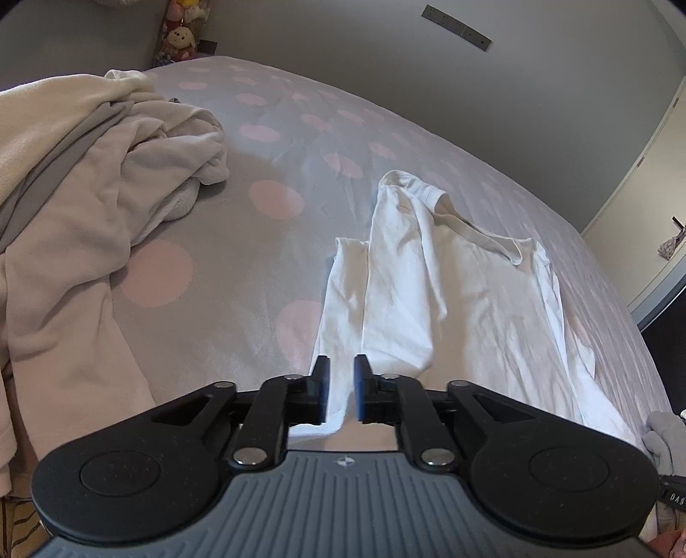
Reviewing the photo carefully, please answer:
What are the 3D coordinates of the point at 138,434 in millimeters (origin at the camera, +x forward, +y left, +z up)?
(60, 50, -35)

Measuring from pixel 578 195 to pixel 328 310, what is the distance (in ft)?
8.011

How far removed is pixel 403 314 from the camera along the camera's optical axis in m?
0.292

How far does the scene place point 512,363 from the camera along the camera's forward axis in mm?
332

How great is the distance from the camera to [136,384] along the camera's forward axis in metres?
0.166

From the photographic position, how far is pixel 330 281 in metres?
0.293

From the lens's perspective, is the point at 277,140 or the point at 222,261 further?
the point at 277,140

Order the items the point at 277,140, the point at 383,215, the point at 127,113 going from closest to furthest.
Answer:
the point at 127,113, the point at 383,215, the point at 277,140

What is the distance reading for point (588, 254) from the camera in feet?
3.201

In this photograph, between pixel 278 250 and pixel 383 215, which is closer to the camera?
pixel 278 250

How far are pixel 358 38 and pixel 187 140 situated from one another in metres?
1.656

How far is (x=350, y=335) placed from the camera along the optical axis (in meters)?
0.266

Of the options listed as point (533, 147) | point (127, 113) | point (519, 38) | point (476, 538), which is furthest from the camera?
point (533, 147)

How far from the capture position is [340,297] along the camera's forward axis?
284 mm

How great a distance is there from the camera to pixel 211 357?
210 millimetres

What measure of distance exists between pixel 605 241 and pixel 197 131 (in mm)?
2582

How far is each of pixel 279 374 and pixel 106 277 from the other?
0.160m

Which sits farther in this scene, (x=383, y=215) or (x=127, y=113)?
(x=383, y=215)

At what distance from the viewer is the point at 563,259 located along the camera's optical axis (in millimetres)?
722

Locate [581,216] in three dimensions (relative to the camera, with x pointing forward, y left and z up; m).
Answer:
(1.953, -1.839, 0.559)

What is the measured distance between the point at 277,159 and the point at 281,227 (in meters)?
0.156

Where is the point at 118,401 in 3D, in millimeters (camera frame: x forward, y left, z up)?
(154, 139, -69)

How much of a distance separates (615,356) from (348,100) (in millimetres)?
997
